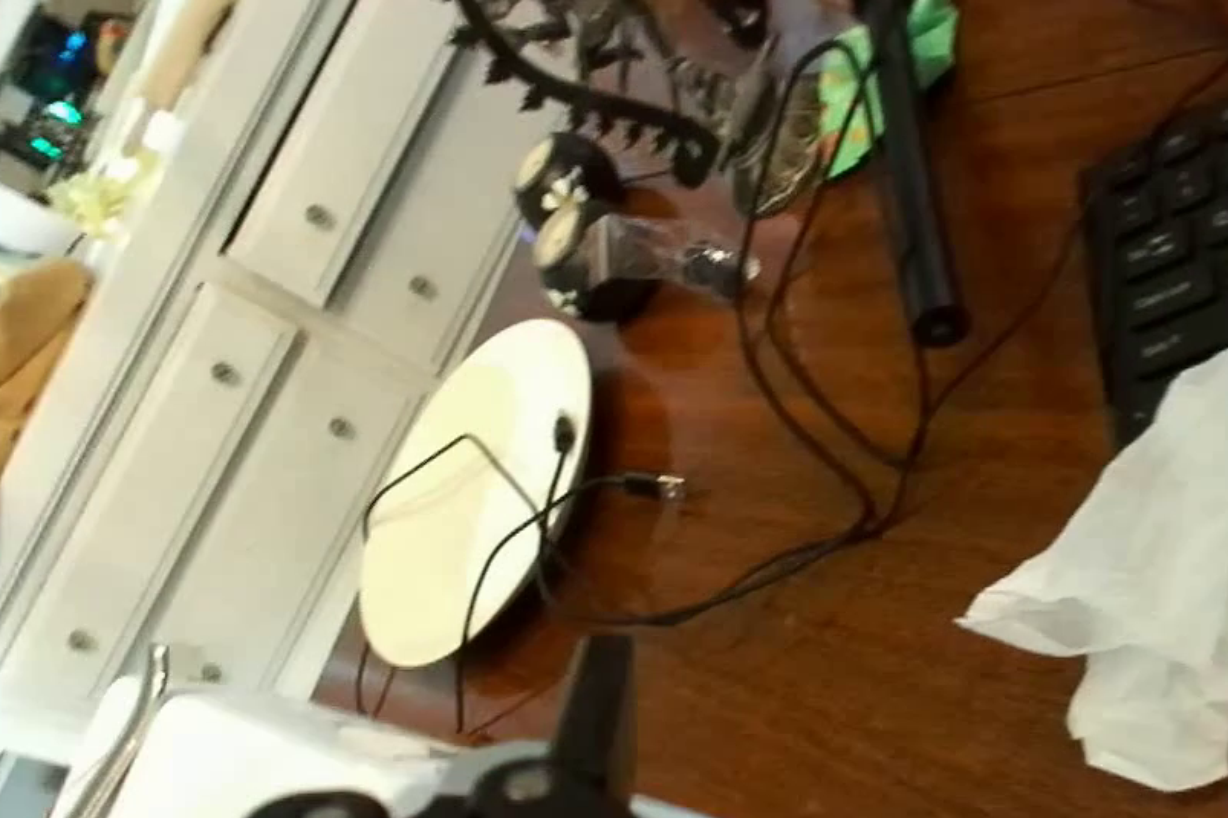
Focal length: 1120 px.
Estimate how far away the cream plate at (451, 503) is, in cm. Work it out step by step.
Real size: about 21.9 cm
Opposite edges: (388, 664), (567, 325)
Apparent size = sqrt((567 - 388)^2 + (664 - 325)^2) = 383 px
Distance = focal length * real size / apparent size = 1120 * 21.9 / 383 = 64.0 cm
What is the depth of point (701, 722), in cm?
48.2
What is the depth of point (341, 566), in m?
1.746
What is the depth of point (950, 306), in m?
0.389
